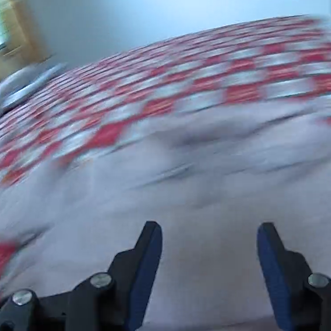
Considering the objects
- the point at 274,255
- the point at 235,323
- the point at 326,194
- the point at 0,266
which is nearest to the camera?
the point at 274,255

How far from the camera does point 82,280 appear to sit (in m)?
0.272

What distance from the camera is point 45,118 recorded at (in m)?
0.905

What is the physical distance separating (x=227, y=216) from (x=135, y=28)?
2.196m

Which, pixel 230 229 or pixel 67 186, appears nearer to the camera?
pixel 230 229

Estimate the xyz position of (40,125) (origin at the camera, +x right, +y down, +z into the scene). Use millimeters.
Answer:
(-433, -132, 867)

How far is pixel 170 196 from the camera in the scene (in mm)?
334

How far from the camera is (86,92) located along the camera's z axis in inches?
38.15

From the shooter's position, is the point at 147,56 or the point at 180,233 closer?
the point at 180,233

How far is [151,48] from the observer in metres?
1.237

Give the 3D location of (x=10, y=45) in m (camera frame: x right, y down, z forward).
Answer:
(-1.258, -0.907, 1.756)

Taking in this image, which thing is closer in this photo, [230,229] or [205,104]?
[230,229]

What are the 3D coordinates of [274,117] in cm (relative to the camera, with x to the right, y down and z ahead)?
(14.5, -6.4, 34.5)

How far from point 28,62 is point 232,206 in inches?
84.09

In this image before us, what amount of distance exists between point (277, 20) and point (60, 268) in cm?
124.6

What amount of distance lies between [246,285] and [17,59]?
86.16 inches

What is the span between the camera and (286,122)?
0.326 meters

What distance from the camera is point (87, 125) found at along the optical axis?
2.281 feet

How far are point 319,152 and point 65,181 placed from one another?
364 mm

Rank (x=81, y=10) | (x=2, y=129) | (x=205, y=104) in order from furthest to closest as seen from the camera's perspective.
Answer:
1. (x=81, y=10)
2. (x=2, y=129)
3. (x=205, y=104)

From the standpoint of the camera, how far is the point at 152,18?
78.93 inches

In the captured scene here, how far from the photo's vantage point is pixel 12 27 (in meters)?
1.684

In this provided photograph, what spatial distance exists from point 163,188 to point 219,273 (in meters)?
0.154
